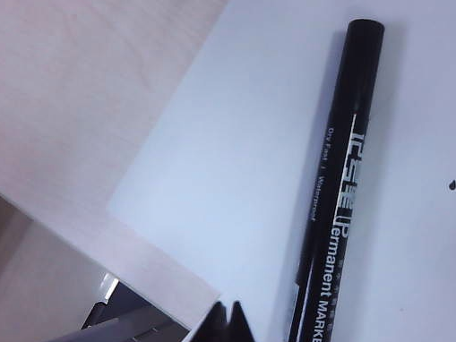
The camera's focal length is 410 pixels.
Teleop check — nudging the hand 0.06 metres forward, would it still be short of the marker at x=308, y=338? no
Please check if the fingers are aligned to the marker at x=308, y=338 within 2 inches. no
